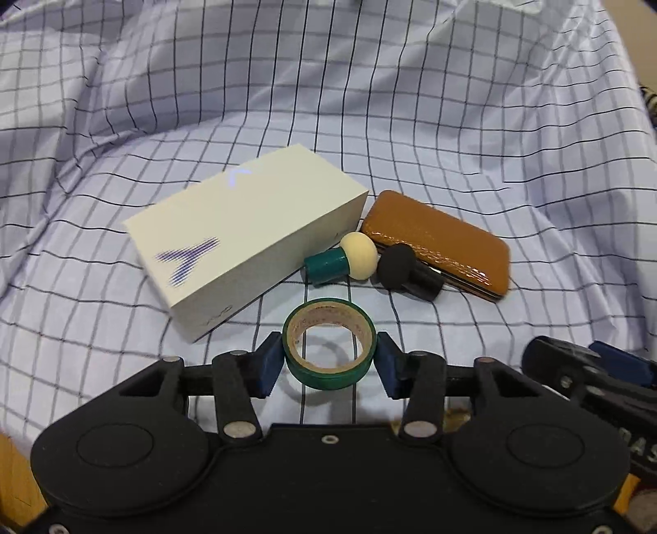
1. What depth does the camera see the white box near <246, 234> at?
0.196 meters.
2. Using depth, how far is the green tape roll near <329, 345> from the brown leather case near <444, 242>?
0.143 meters.
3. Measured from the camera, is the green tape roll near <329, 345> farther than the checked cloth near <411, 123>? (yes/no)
No.
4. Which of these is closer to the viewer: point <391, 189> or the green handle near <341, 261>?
The green handle near <341, 261>.
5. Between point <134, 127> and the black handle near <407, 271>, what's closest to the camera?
The black handle near <407, 271>.
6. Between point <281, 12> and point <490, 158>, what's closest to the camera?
Point <281, 12>.
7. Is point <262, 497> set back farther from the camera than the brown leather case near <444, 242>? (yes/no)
No.
